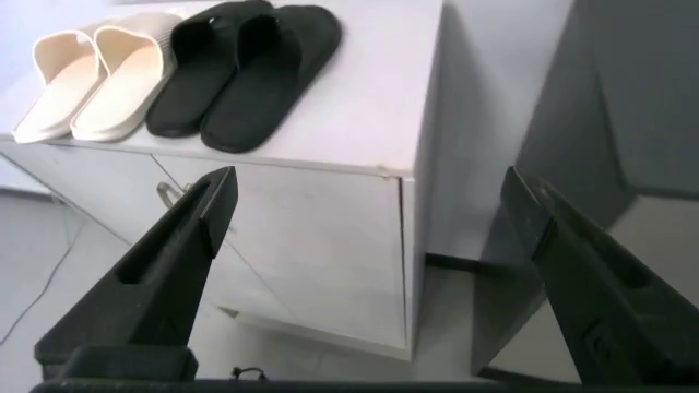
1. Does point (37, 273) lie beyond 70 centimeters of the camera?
yes
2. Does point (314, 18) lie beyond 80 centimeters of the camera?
no
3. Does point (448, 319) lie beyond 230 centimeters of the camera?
no
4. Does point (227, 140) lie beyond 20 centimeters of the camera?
yes
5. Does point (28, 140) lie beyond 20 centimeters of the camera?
yes
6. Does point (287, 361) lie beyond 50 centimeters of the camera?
yes
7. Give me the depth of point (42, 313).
111 centimeters
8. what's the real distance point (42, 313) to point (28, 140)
95 centimeters
